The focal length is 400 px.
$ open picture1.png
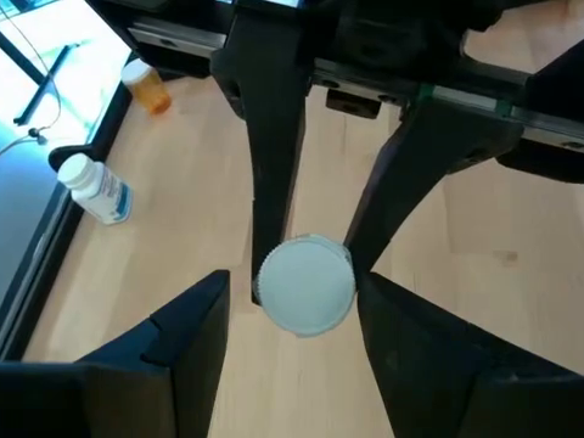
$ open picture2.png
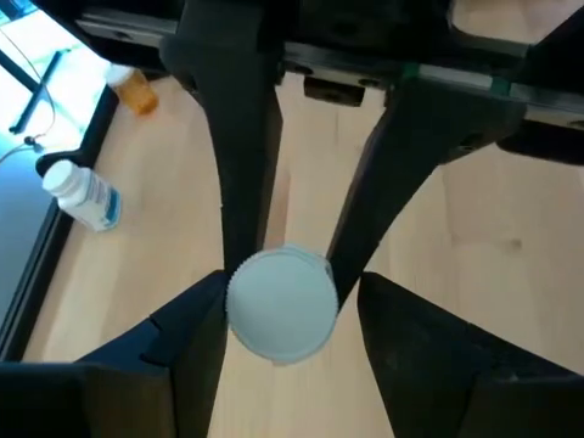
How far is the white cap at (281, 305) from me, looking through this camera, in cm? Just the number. 9.4
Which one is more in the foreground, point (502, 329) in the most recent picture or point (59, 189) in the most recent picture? point (502, 329) in the most recent picture
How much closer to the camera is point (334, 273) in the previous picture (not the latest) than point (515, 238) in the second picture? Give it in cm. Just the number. 19.8
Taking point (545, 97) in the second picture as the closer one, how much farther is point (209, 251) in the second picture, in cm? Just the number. 27.6
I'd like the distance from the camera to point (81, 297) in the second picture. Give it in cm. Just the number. 41.4
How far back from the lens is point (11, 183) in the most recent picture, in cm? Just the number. 227.6
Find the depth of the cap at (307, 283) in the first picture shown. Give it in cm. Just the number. 11.0
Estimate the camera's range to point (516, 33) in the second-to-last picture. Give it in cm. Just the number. 44.5
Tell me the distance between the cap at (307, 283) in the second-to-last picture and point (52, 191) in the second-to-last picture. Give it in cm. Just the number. 239.7
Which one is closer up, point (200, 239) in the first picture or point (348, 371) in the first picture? point (348, 371) in the first picture
